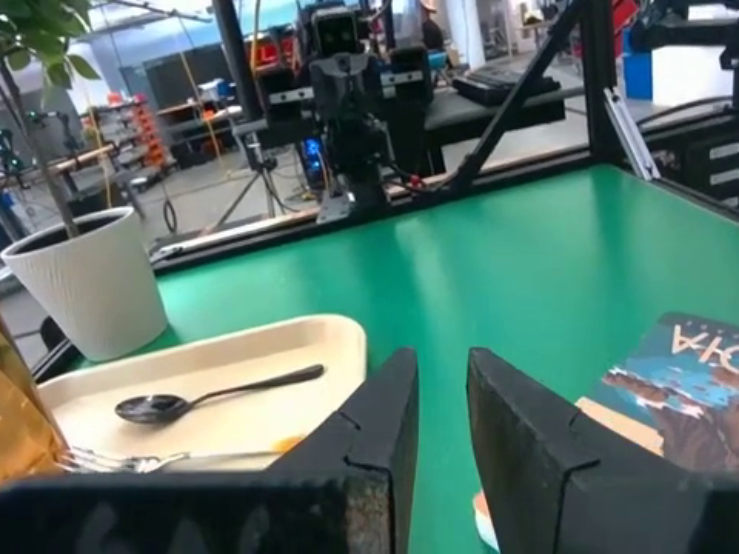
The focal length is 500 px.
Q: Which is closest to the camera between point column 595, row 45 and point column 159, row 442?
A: Point column 159, row 442.
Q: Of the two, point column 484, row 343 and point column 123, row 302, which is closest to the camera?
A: Point column 484, row 343.
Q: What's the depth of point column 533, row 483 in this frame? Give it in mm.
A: ~66 millimetres.
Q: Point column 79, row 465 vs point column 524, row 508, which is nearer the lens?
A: Point column 524, row 508.
